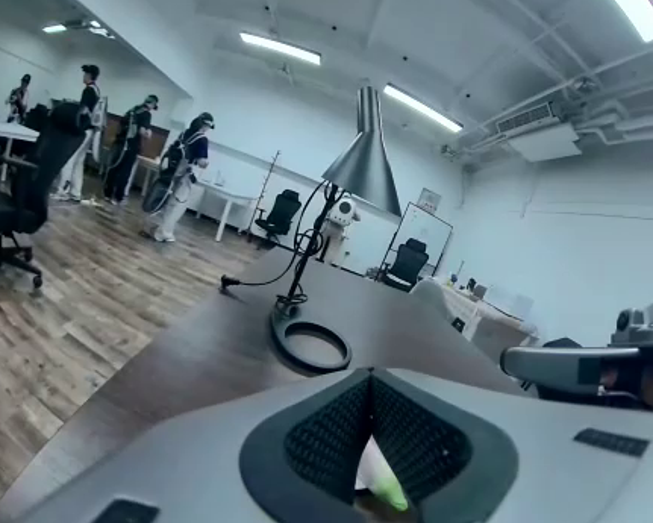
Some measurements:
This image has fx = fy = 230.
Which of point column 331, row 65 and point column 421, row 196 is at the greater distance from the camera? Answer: I'd go with point column 421, row 196.
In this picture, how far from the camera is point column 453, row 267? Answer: It's 3.81 m away.
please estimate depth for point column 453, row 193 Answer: Its depth is about 4.21 m.
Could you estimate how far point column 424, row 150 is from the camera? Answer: Depth: 4.06 m.
